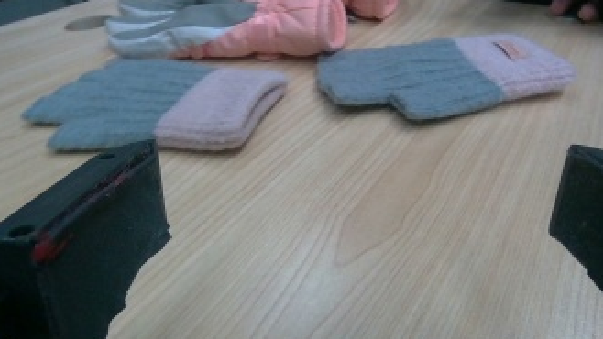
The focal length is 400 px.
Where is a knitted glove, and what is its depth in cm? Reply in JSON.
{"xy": [442, 77], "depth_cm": 26.2}
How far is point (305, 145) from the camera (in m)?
0.224
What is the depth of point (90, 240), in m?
0.067
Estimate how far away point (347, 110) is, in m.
0.252
